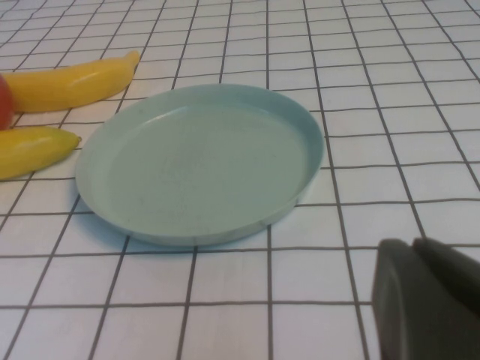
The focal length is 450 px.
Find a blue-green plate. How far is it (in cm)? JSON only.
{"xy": [199, 161], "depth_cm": 37.4}
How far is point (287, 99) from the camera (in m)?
0.405
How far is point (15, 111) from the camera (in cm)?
45.7
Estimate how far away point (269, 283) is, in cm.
27.8
